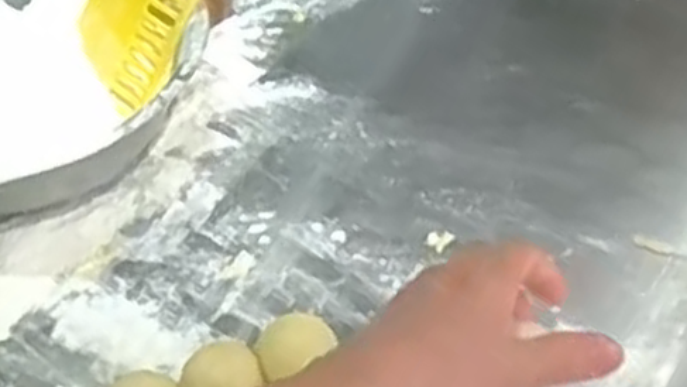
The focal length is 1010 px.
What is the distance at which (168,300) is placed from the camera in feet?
2.104

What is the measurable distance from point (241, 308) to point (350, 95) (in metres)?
0.217

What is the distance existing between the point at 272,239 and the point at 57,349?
149 millimetres

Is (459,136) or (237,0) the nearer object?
(459,136)

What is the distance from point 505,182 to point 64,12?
0.398 m

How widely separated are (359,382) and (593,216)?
30.4cm

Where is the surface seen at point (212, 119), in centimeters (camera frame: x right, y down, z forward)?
(-9.9, -5.6, 76.5)

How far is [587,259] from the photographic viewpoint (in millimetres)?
629

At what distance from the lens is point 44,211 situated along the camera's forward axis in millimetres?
694

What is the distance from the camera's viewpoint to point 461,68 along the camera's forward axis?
792 millimetres

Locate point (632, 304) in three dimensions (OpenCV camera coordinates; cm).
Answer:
(17.1, 6.5, 60.3)

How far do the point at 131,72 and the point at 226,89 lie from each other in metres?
0.073

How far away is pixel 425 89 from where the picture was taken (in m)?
0.780

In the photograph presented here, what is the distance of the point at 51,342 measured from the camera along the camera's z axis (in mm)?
627

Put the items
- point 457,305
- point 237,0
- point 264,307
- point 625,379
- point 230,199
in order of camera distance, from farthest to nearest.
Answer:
point 237,0 → point 230,199 → point 264,307 → point 625,379 → point 457,305

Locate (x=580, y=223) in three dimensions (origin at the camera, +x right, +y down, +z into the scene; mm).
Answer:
(152, 19, 652)

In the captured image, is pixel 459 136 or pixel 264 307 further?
pixel 459 136

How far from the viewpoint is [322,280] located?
0.641 m

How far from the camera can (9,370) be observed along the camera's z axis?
615 mm

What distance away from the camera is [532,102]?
2.461 feet

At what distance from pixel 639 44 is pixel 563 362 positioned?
40.5 cm

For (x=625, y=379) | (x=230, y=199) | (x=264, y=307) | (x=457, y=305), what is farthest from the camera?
(x=230, y=199)
